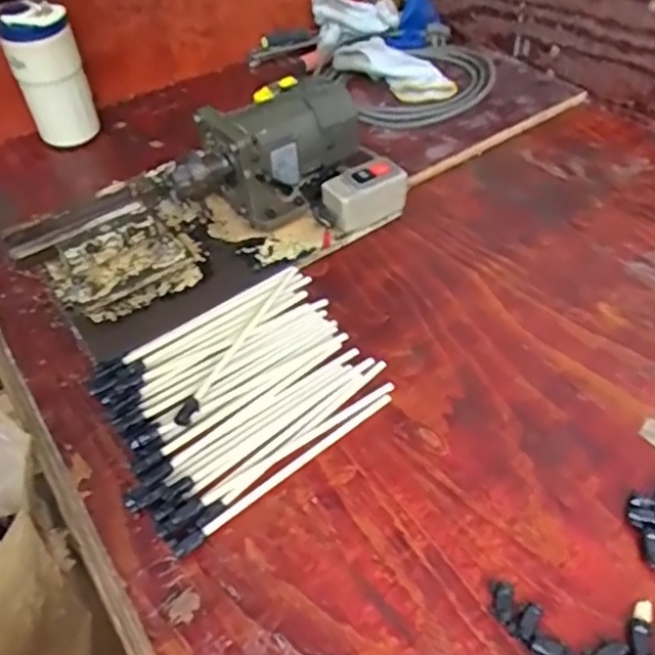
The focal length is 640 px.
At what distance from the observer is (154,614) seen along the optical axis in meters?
0.411

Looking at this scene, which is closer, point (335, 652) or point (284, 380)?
point (335, 652)

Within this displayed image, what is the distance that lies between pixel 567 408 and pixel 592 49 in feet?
1.696

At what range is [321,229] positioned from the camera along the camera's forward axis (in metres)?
0.667

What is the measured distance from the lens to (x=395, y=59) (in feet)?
2.831

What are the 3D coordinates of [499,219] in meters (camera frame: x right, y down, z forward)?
(0.182, -0.114, 0.676)

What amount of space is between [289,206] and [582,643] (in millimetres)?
480

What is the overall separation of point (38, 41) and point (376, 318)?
0.488 meters

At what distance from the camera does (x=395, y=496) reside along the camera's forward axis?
1.518 feet

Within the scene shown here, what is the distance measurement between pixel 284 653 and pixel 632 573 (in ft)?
0.747

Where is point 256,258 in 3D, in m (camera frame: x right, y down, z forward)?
(-0.071, -0.069, 0.640)

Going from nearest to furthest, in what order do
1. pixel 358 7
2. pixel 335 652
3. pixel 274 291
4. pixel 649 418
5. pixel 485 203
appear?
1. pixel 335 652
2. pixel 649 418
3. pixel 274 291
4. pixel 485 203
5. pixel 358 7

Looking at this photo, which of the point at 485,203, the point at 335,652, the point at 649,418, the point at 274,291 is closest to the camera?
the point at 335,652

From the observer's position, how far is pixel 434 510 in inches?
17.84

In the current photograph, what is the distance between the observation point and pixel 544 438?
1.599 ft

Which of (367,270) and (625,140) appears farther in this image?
(625,140)

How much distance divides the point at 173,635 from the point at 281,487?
0.121 metres

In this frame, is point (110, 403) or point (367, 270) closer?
point (110, 403)

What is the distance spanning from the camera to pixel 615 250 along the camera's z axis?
631mm

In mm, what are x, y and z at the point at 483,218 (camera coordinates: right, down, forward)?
(166, -116, 679)

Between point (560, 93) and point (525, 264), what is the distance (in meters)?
0.329

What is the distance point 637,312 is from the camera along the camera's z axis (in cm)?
56.6

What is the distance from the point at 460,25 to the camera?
0.947 metres
